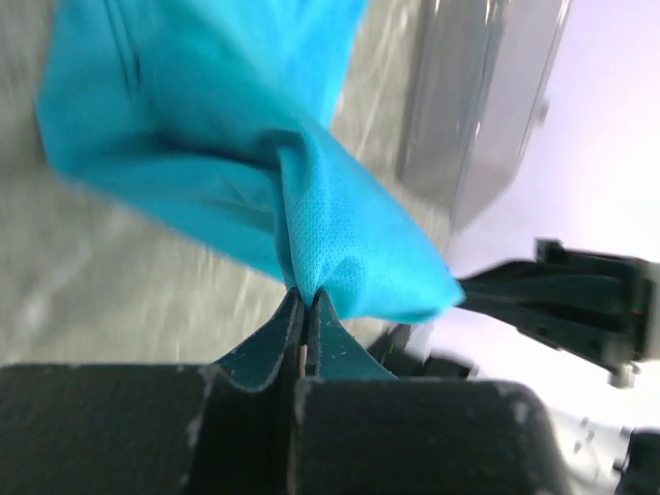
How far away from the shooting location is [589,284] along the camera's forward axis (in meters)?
0.24

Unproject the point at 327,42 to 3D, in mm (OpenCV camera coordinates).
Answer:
(-2, -151, 299)

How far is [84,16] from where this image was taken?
171mm

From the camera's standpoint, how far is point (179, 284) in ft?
0.89

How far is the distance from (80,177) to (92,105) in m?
0.03

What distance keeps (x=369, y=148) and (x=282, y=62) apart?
0.17 metres

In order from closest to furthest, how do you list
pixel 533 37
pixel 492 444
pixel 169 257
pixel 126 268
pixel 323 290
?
pixel 492 444 < pixel 323 290 < pixel 126 268 < pixel 169 257 < pixel 533 37

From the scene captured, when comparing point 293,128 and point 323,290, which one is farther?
point 293,128

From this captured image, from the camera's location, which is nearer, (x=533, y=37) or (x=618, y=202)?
(x=533, y=37)

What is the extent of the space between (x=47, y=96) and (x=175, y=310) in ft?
0.49

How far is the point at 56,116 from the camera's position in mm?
175

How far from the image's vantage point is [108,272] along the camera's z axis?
8.83 inches

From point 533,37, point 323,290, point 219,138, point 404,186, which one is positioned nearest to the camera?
point 323,290

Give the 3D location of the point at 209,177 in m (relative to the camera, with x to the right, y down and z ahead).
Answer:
(-0.053, -0.031, 0.178)

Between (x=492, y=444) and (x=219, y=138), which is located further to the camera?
(x=219, y=138)

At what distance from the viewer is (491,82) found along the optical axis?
64.7 centimetres

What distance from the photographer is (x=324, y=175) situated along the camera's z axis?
15.2 centimetres

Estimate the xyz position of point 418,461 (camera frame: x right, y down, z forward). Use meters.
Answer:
(0.006, 0.016, 0.029)

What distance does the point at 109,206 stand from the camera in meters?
0.21

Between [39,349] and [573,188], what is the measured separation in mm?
766

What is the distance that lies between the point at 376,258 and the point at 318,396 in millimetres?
141

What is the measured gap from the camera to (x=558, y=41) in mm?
646

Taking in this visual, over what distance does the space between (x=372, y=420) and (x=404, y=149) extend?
1.584 feet
